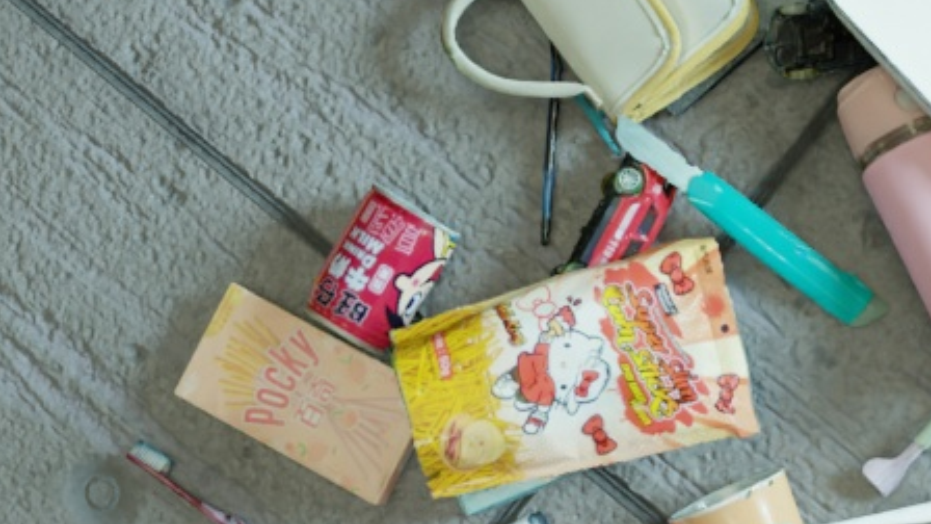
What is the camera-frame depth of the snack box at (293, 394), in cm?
124.5
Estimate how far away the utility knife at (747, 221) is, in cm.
118.8
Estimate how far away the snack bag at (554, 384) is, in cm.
115.4
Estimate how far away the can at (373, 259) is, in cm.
121.9
